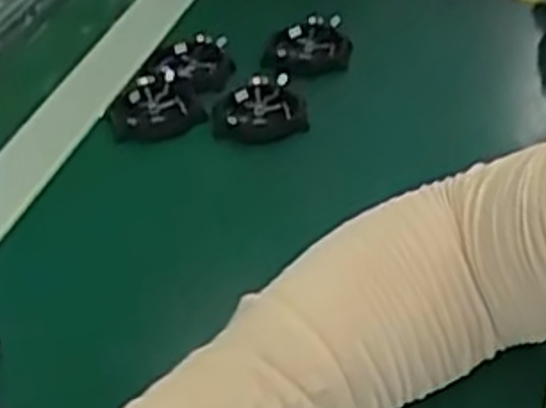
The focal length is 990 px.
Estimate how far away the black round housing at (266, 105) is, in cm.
58.3
